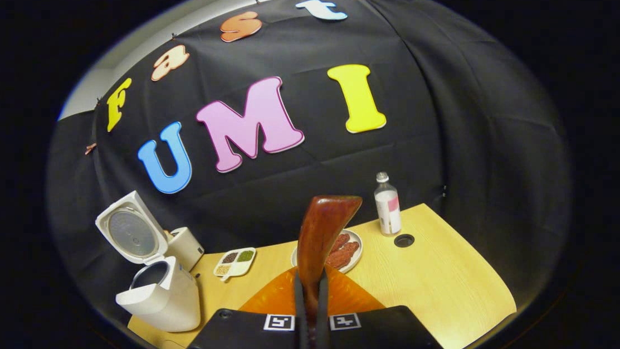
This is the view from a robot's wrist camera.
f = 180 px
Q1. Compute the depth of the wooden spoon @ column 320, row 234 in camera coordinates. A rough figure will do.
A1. Looks like 0.10 m.

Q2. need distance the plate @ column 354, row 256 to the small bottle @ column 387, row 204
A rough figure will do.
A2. About 0.17 m.

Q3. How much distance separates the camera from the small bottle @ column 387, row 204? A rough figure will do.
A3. 0.40 m, roughly.

